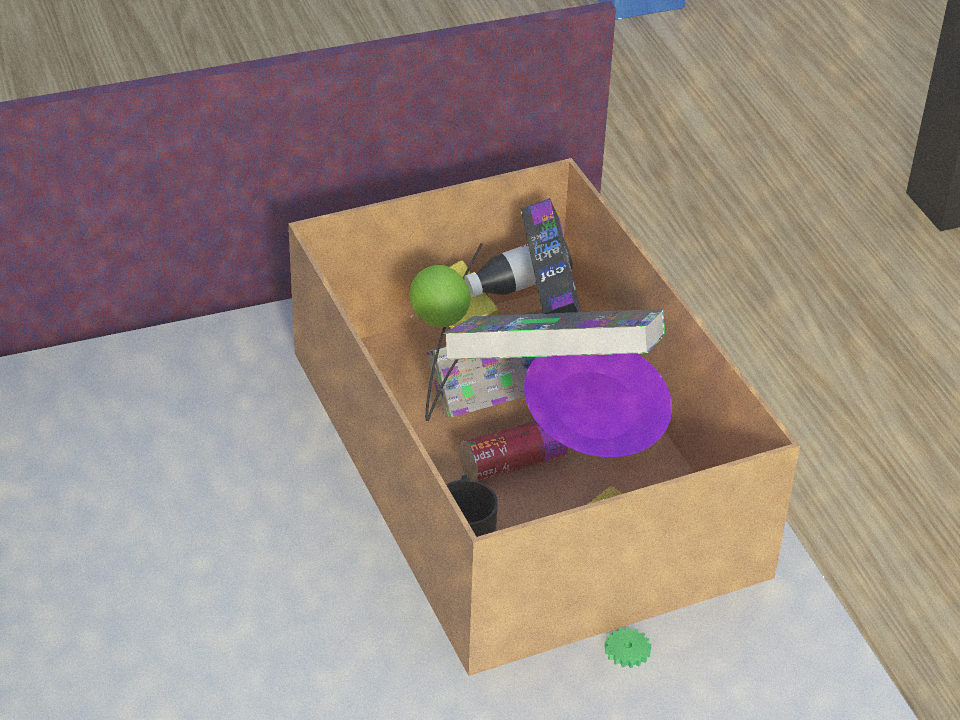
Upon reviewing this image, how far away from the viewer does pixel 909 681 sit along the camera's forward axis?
9.720 feet

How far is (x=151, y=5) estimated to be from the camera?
441.8cm

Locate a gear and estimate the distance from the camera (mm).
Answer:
[624, 653], 2178 mm

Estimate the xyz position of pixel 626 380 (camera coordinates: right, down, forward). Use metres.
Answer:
(0.180, 0.025, 2.333)

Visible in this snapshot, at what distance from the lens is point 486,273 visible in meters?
2.472

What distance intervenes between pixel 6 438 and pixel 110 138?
0.406 meters

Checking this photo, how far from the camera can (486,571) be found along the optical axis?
2.053 m

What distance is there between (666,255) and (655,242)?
45 mm

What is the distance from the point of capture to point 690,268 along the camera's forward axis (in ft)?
12.239

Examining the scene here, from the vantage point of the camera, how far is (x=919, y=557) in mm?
3163

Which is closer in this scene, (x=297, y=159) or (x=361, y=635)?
(x=361, y=635)

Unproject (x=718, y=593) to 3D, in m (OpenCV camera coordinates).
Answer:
(0.283, 0.277, 2.256)

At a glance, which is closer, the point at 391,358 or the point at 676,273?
the point at 391,358

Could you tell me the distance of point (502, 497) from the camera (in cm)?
237.0

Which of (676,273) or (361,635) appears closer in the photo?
(361,635)

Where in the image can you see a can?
[508, 451]

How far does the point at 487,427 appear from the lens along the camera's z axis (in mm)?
2465

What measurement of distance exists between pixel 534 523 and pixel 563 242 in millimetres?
536

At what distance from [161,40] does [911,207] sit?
170.7 cm
